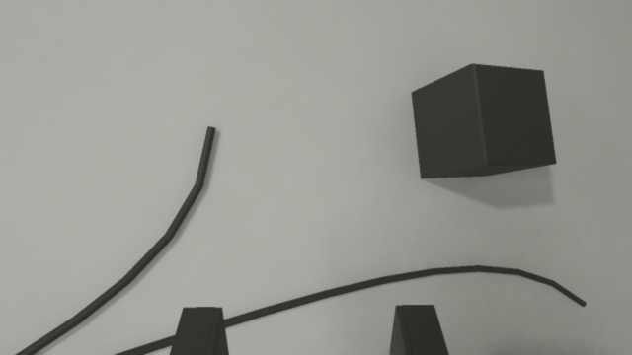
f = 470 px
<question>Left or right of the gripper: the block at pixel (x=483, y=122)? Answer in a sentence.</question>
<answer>Aligning the TCP with the block at pixel (x=483, y=122) requires a shift to the right.</answer>
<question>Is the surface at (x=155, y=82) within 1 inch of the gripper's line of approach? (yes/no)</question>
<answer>No.</answer>
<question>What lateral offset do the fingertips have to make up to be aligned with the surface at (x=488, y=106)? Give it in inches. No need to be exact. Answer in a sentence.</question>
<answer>The off-center distance of the surface at (x=488, y=106) from the gripper centerline is 4 inches to the right.</answer>
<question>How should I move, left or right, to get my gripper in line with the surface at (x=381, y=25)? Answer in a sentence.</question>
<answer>To bring the tool in line with the surface at (x=381, y=25), nudge it right.</answer>
